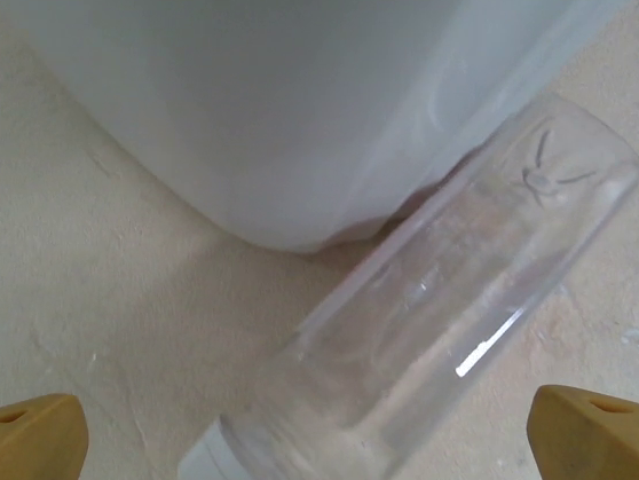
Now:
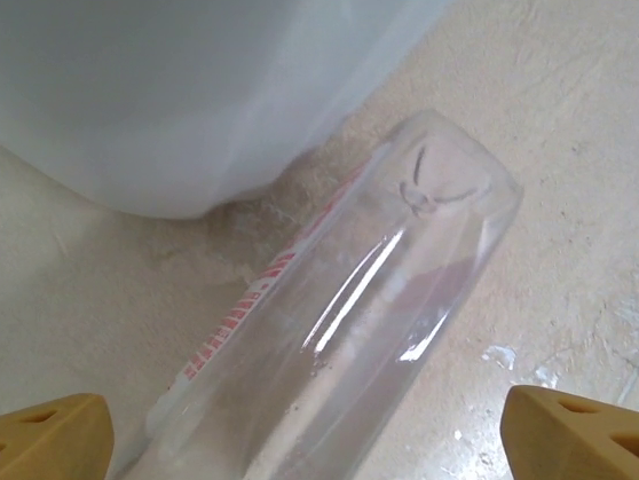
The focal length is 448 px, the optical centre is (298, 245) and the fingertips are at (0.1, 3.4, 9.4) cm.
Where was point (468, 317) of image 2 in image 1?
[603, 300]
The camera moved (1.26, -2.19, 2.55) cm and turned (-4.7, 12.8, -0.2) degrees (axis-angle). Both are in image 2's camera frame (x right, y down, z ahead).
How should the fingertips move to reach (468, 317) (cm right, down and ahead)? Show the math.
Match in image 1: (603, 300)
Lens distortion: small
Corrected for the turn = (603, 300) rotated by (4.7, -12.8, 0.2) degrees = (473, 260)
Disparity in y = 260 − 317 = -57 px
Pixels from centre = 260 − 245 = 15 px
Depth = (focal length × move down − pixels from centre × move ahead) ÷ disparity = (448 × (-2.19) − 15 × 2.55) ÷ (-57) = (-981.12 − 38.25) ÷ (-57) = -1019.37 ÷ (-57) = 17.9 cm
Right of the camera = (x − centre x) × depth ÷ focal length = (468 − 298) × 17.9 ÷ 448 = 6.8 cm
Down from the camera = (y − centre y) × depth ÷ focal length = (317 − 245) × 17.9 ÷ 448 = 2.9 cm
Offset = (right, down, depth) − fingertips = (6.8, 2.9, 17.9) − (0.1, 3.4, 9.4) = (6.7, -0.5, 8.5) cm
If I closed now, would that point be between the fingertips? no
